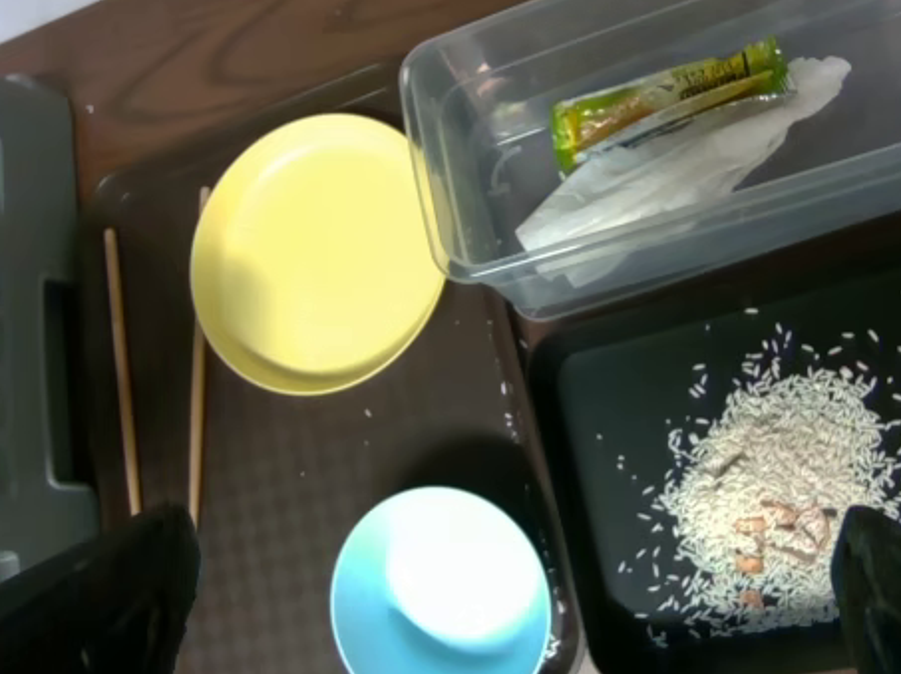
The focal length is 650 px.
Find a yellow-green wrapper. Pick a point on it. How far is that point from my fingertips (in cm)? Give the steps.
Where the fingertips would meet: at (506, 562), depth ≈ 9.5 cm
Yellow-green wrapper: at (683, 90), depth ≈ 36.4 cm
Ahead = object depth - fingertip depth = 36.4 - 9.5 = 26.9 cm
Right of the fingertips ≈ 9.9 cm
Down from the fingertips ≈ -16.8 cm
Total distance = sqrt(ahead^2 + right^2 + down^2) = sqrt(26.9^2 + 9.9^2 + (-16.8)^2) = 33.2 cm
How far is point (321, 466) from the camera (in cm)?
40.8
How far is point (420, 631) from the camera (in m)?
0.370
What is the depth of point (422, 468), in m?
0.391
